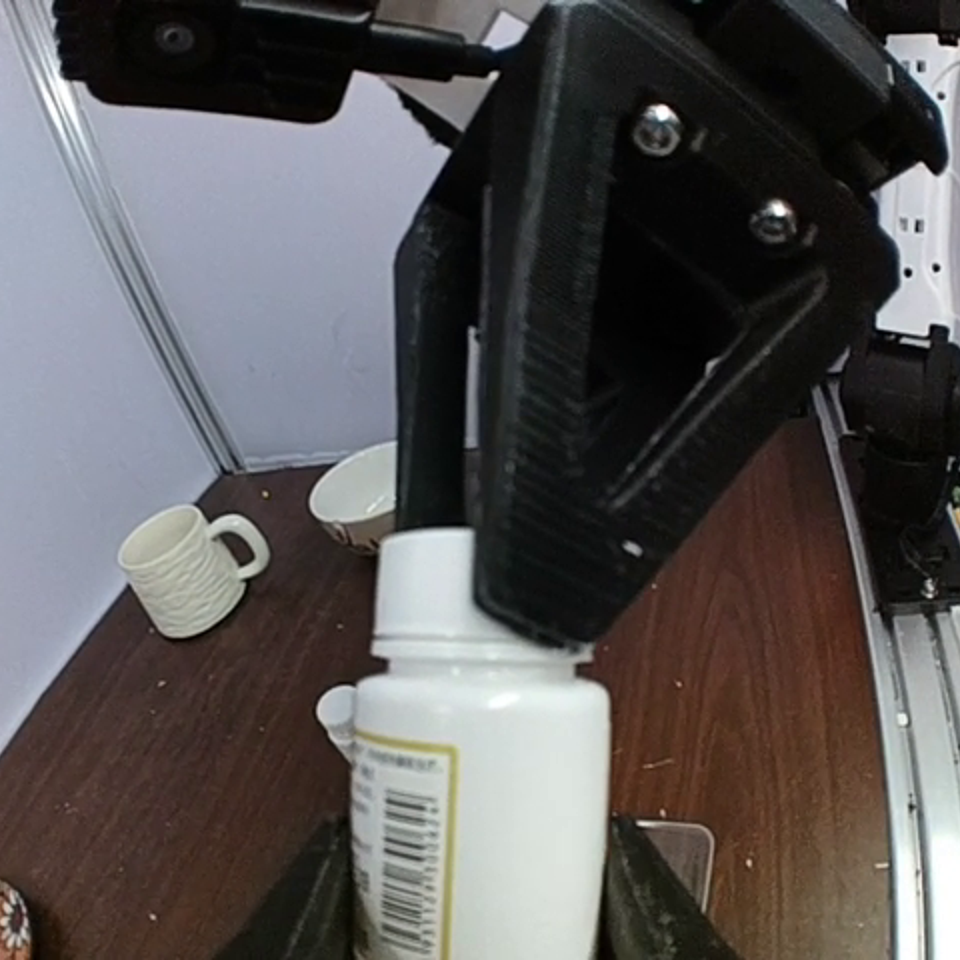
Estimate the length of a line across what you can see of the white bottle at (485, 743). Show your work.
Physical span ≈ 3.0 cm
Edges: (356, 743), (608, 743)
Apparent span = 608 - 356 = 252 px
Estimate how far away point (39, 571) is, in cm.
60.7
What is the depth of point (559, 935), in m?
0.067
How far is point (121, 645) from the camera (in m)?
0.592
